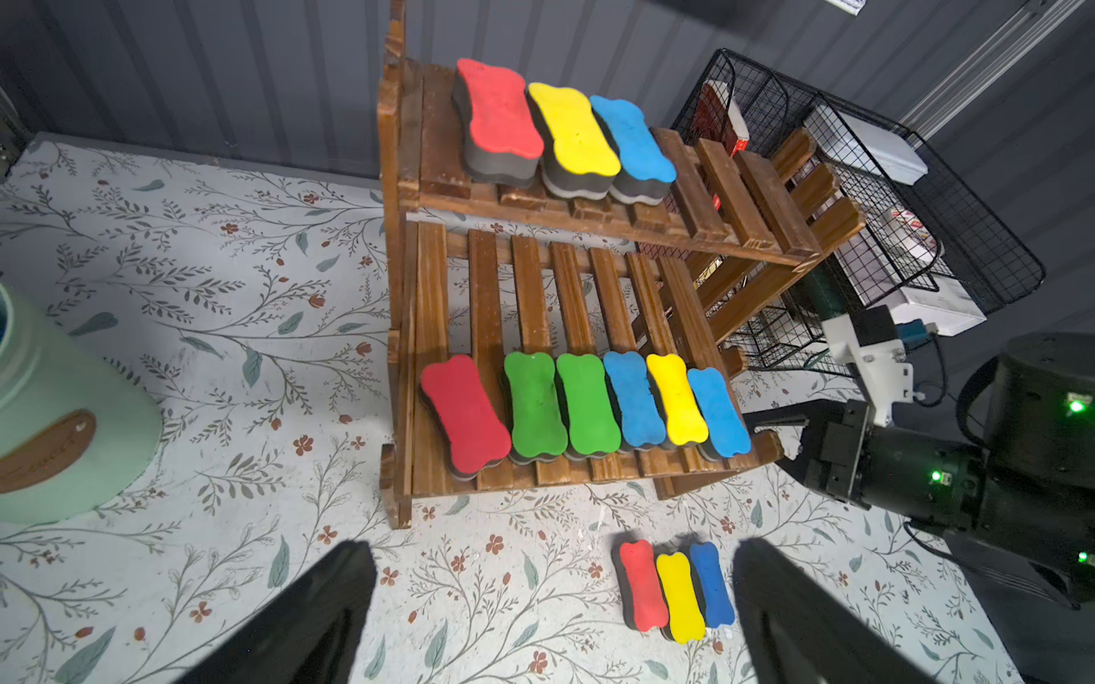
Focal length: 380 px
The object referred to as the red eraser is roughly 67 mm long.
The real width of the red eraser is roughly 33 mm.
